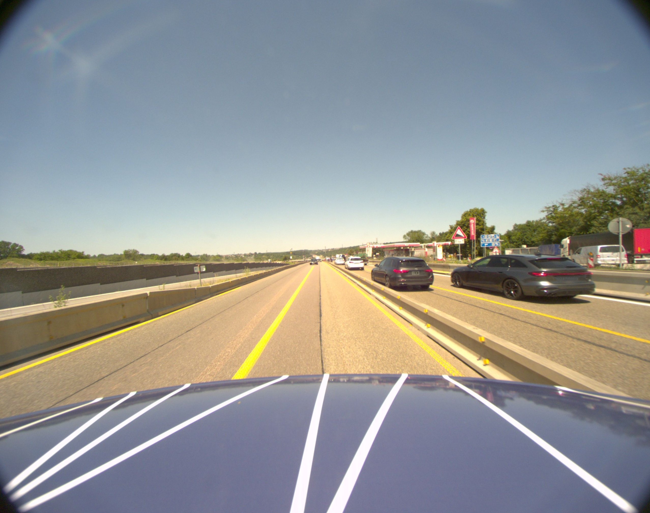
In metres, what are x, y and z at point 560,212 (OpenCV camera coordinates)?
(43.20, -8.03, 42.07)

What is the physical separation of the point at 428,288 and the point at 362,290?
9.87 feet

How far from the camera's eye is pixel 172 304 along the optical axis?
7.85 m

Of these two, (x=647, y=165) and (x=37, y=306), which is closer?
(x=37, y=306)

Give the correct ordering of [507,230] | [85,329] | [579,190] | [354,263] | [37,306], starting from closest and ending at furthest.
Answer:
1. [85,329]
2. [354,263]
3. [37,306]
4. [579,190]
5. [507,230]

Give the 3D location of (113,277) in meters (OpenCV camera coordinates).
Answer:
(-38.28, 3.88, 42.25)

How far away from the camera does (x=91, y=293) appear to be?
124ft

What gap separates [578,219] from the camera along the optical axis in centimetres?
3842

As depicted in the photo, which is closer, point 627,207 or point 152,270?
point 627,207

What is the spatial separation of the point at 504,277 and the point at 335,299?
19.0ft

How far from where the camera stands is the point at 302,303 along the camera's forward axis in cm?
834

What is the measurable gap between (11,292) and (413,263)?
45.9 meters

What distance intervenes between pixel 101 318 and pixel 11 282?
40.4 metres

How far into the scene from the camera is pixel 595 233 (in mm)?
35248

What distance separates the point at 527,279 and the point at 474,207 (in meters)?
49.3

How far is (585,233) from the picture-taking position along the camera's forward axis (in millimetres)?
37833

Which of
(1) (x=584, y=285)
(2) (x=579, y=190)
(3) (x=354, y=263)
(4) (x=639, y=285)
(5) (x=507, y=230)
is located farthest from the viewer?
(5) (x=507, y=230)

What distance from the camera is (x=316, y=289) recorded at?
11.8 m

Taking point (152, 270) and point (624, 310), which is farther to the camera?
point (152, 270)

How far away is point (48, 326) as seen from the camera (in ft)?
14.7

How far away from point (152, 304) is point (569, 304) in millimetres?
12464

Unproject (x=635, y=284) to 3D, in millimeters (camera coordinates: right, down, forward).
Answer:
(8825, 806, 6502)

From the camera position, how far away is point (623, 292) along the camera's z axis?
22.1 ft
